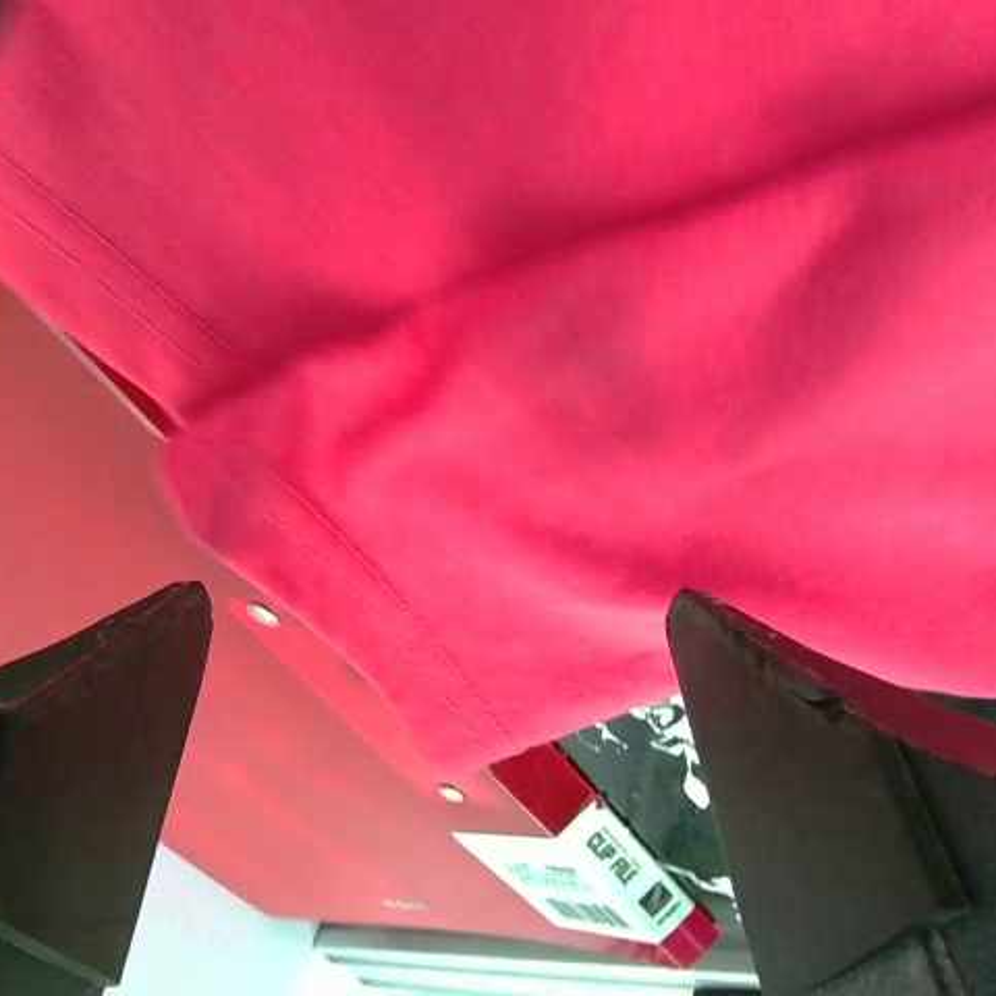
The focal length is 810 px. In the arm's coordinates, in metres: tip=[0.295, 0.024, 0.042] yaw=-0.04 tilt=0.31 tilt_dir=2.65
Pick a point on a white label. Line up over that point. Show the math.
White label: at (592, 876)
Spot straight below the gripper: (470, 528)
Error right in the picture: about 0.044 m
Error up in the picture: about -0.146 m
Picture right, in the arm's axes = (cos(yaw), sin(yaw)) = (cos(-0.04), sin(-0.04)) = (0.999, -0.040)
Picture up, in the arm's axes = (-sin(yaw), cos(yaw)) = (0.040, 0.999)
Move = error right * picture right + error up * picture up = 0.044 * (0.999, -0.040) + (-0.146) * (0.040, 0.999) = (0.038, -0.148) m
New position = tip + move = (0.295, 0.024) + (0.038, -0.148) = (0.333, -0.124) m
Length of the move = sqrt(0.038^2 + (-0.148)^2) = 0.153 m
Lined up already (within 0.02 m)? 0.153 >= 0.02, so no
